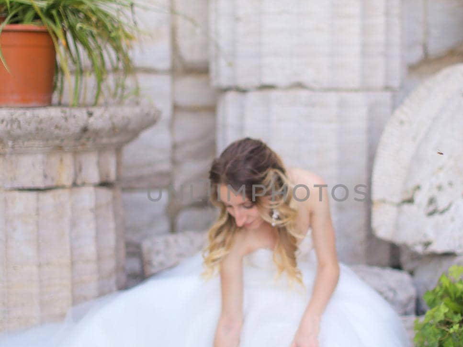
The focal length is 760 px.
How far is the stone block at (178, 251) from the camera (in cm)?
324.0
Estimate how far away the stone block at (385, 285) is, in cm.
302.9
